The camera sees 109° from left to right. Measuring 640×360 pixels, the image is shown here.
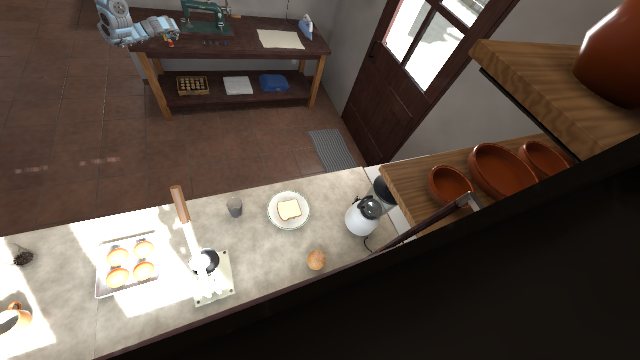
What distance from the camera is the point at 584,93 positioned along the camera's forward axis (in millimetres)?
346

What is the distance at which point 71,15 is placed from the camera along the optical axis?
9.412 feet

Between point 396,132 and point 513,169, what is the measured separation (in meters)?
1.41

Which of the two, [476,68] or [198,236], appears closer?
[198,236]

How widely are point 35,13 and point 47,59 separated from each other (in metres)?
0.94

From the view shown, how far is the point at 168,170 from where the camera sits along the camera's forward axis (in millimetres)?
2082

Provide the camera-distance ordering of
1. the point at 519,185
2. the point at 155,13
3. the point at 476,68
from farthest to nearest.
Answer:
1. the point at 155,13
2. the point at 476,68
3. the point at 519,185

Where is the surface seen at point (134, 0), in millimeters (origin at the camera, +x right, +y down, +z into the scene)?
(-1577, -1526, 1944)

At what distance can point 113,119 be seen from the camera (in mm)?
2230

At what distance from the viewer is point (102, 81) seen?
244.0cm

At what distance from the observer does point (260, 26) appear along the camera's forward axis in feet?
7.44

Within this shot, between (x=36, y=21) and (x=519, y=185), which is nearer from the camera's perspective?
(x=519, y=185)

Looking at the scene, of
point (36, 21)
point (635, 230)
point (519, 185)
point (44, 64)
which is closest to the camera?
point (635, 230)

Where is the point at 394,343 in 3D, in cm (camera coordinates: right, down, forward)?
(2.6, 5.7, 8.0)

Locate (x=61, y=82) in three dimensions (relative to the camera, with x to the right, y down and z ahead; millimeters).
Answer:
(-2620, -988, 2318)

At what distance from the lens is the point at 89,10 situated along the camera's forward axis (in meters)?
3.00

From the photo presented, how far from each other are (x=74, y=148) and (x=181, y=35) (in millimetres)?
1361

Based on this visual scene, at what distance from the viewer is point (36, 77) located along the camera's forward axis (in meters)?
2.28

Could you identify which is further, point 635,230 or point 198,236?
point 198,236

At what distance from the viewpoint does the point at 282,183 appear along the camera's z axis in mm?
1265

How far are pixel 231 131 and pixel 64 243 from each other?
69.28 inches

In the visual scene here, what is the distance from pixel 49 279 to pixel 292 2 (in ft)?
9.11

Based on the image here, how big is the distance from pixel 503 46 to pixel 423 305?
0.47 m
